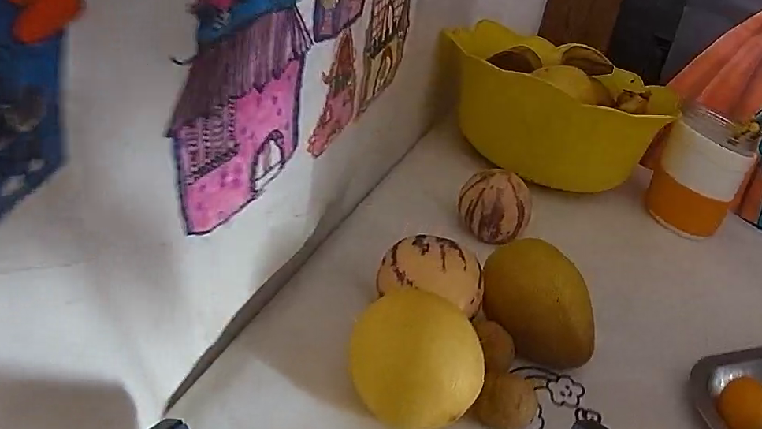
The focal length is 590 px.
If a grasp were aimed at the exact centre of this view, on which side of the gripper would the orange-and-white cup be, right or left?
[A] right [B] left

A

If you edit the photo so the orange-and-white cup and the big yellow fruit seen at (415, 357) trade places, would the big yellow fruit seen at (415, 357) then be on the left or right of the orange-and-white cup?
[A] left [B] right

B

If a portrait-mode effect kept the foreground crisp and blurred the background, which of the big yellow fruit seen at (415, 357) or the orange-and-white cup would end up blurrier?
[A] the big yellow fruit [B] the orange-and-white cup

B

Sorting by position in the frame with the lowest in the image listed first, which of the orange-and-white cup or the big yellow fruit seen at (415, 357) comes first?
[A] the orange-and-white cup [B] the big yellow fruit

B

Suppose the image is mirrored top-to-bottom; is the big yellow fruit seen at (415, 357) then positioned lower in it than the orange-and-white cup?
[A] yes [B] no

B

